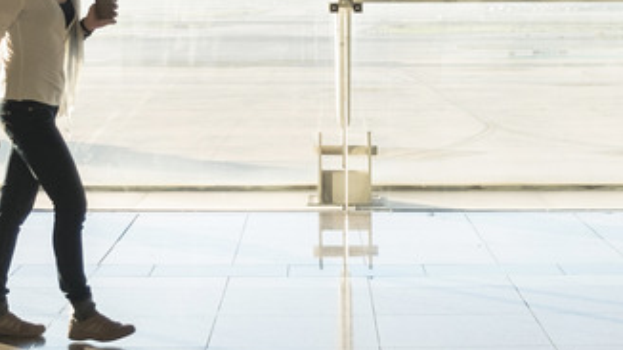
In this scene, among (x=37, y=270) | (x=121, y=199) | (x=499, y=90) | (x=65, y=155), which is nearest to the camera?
(x=65, y=155)

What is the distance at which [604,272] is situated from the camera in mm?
6274

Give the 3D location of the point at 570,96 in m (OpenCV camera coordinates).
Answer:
(1.98, -0.60, 10.95)

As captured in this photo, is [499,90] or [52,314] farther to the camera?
[499,90]

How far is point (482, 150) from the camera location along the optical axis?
10364 millimetres

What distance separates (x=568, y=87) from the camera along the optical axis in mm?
10829

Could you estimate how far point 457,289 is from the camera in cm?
589

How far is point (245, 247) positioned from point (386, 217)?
1244 millimetres

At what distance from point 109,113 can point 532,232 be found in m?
3.49

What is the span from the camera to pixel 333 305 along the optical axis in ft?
18.3

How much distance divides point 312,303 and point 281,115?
433 centimetres

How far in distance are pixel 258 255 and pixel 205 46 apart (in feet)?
9.97

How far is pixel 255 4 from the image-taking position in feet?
29.2

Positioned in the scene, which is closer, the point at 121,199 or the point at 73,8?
the point at 73,8

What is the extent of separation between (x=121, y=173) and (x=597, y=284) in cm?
422

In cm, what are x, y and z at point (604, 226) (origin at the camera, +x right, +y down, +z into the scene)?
(156, 27, 764)

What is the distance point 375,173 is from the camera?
9474 millimetres

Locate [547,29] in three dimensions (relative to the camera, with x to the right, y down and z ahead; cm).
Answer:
(162, -100, 985)

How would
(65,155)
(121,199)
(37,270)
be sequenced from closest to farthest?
(65,155) < (37,270) < (121,199)

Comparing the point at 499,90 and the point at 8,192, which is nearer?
the point at 8,192

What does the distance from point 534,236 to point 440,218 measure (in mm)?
714

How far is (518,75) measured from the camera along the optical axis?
417 inches

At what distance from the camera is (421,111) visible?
10.0m
